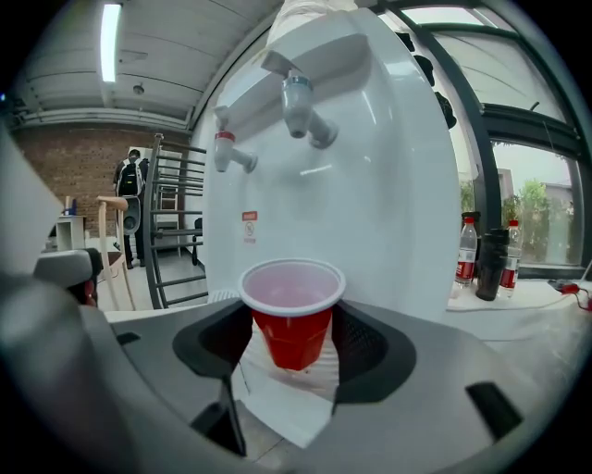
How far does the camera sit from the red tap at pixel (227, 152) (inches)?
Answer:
5.5 in
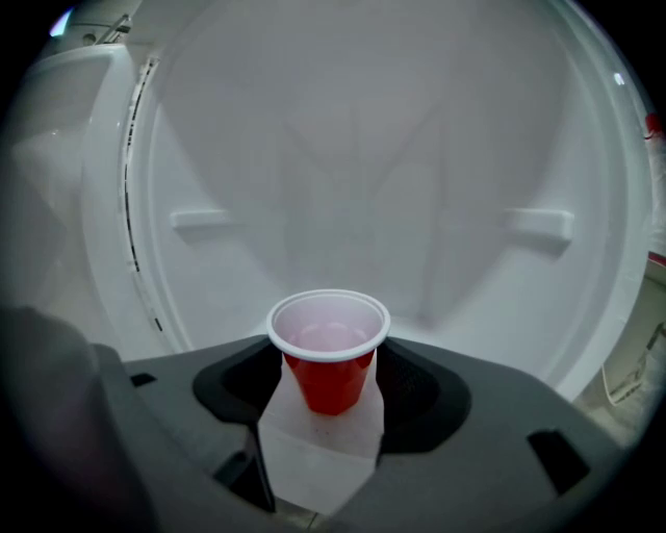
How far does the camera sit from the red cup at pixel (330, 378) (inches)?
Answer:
2.6 in
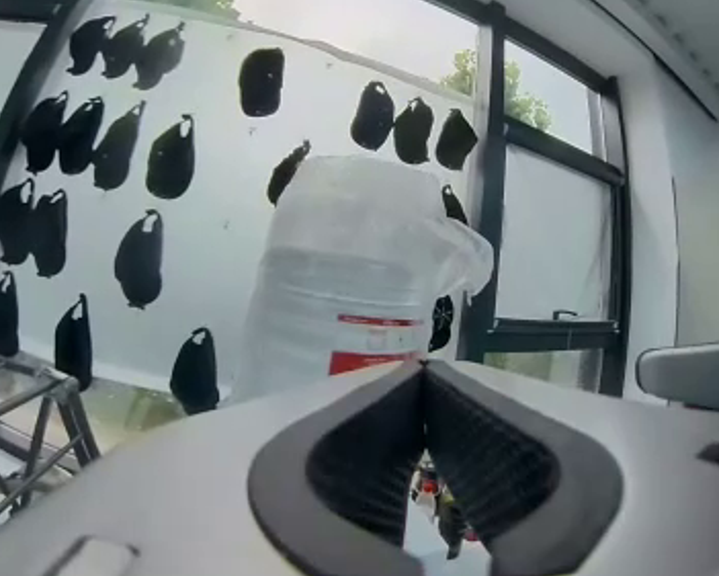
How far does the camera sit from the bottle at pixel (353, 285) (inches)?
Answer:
14.0 in
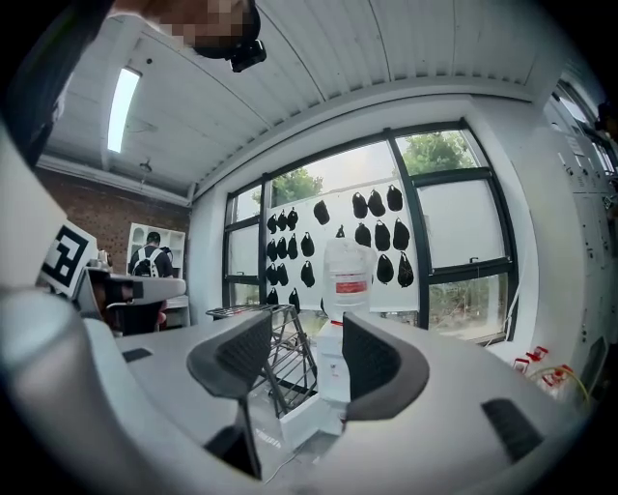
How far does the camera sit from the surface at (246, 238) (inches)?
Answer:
78.1 in
